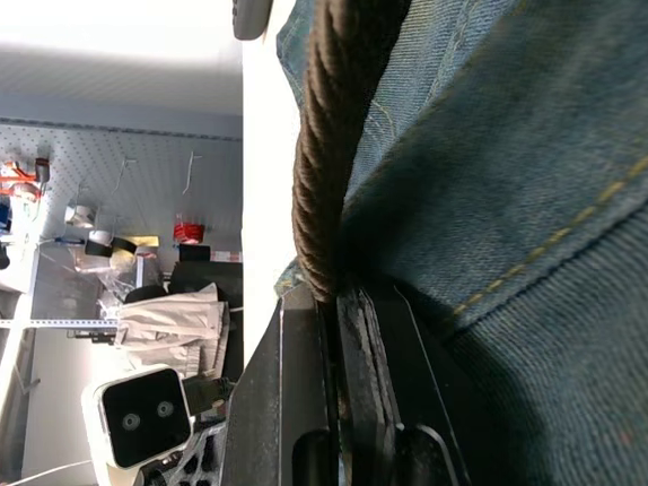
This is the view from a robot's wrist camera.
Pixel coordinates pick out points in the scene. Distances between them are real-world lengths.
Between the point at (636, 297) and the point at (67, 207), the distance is 49 in.
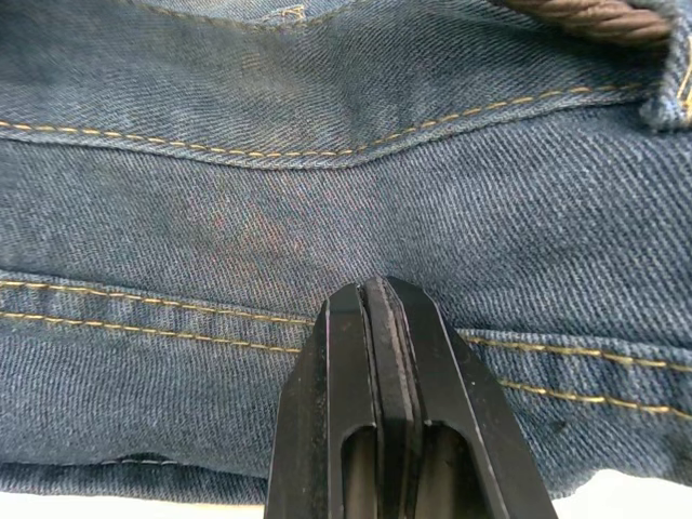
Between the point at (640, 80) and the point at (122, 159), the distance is 4 in.
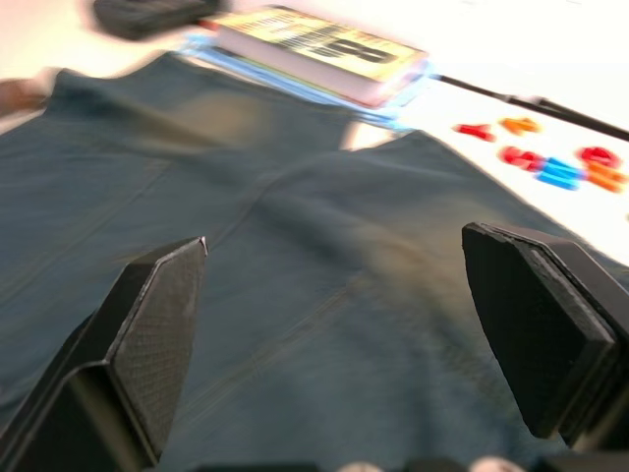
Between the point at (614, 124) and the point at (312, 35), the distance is 17 in.
